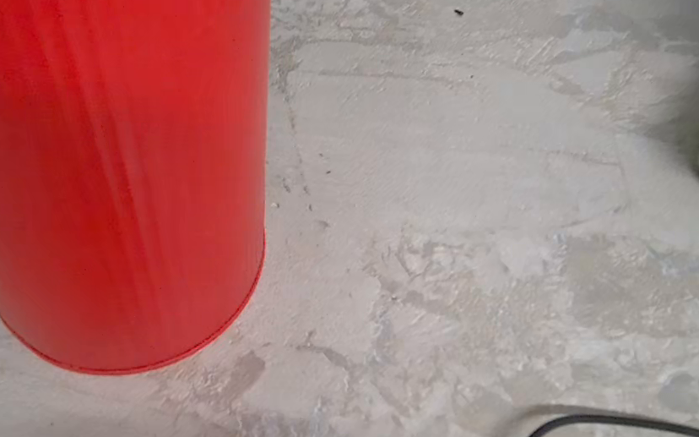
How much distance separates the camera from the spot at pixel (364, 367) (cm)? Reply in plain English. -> The camera is separated from the spot at pixel (364, 367) by 18.6 cm.
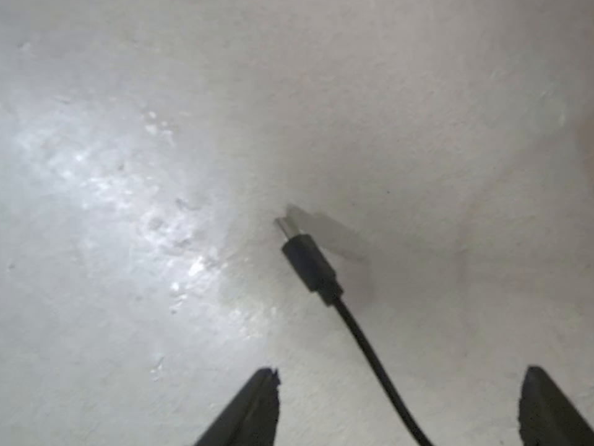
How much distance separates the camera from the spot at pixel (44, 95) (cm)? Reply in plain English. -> The camera is separated from the spot at pixel (44, 95) by 11.2 cm.
